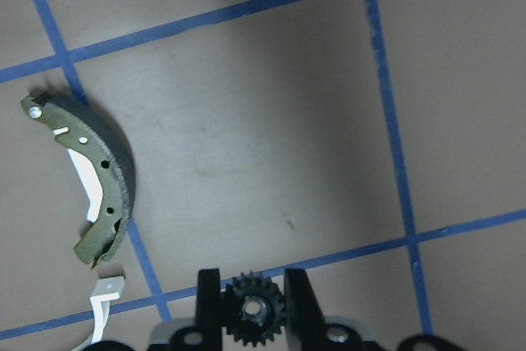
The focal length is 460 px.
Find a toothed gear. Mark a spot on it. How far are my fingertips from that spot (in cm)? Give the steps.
Where the fingertips would meet: at (251, 297), depth: about 16.0 cm
Toothed gear: at (254, 299), depth: about 14.9 cm
Ahead = object depth - fingertip depth = 14.9 - 16.0 = -1.1 cm
Right of the fingertips: about 0.0 cm
Down from the fingertips: about -0.3 cm
Total distance = sqrt(ahead^2 + right^2 + down^2) = sqrt((-1.1)^2 + 0.0^2 + (-0.3)^2) = 1.1 cm
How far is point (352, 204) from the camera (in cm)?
40.8
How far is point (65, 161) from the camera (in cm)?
39.3
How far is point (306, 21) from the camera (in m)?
0.36
